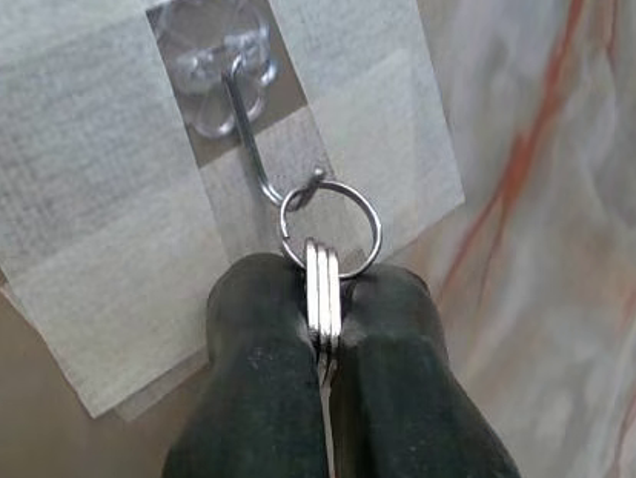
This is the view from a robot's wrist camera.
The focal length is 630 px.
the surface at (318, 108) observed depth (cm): 11.4
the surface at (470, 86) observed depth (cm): 14.2
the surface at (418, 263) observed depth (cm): 14.5
